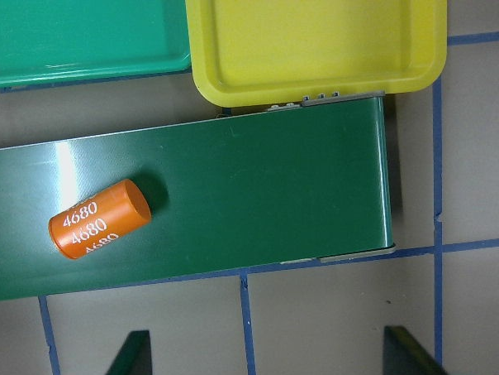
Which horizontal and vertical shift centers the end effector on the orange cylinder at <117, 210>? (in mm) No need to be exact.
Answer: Left 121 millimeters; up 25 millimeters
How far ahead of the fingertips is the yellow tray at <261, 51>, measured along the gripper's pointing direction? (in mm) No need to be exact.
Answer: About 285 millimeters
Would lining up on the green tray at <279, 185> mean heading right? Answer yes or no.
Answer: Yes
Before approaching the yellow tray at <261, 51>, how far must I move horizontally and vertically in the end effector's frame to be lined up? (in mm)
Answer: Right 15 millimeters; up 189 millimeters
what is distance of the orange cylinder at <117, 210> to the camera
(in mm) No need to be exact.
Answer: About 353 millimeters
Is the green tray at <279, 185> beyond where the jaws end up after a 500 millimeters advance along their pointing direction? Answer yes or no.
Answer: No
